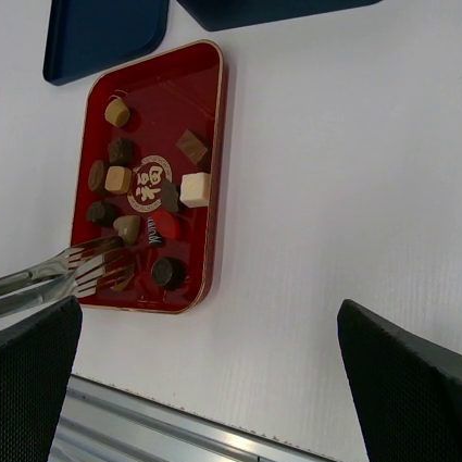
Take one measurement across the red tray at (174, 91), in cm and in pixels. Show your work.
Real size ≈ 24.0 cm
Opposite edges: (138, 310), (156, 56)
Size in pixels = √((156 − 138)² + (310 − 56)²) = 255 px
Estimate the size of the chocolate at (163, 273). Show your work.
Real size ≈ 2.9 cm
Opposite edges: (151, 273), (185, 273)
Size in pixels = 185 − 151 = 34 px
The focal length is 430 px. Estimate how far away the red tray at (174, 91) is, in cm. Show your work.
Distance from the camera = focal length × real size / size in pixels = 430 × 24.0 / 255 = 40.5 cm
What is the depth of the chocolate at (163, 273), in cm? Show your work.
Distance from the camera = focal length × real size / size in pixels = 430 × 2.9 / 34 = 36.7 cm
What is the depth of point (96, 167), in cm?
42.6
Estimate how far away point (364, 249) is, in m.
0.29
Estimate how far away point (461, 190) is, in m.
0.26
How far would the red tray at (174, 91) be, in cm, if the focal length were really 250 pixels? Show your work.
Distance from the camera = focal length × real size / size in pixels = 250 × 24.0 / 255 = 23.5 cm
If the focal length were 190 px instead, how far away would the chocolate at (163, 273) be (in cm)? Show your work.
Distance from the camera = focal length × real size / size in pixels = 190 × 2.9 / 34 = 16.2 cm
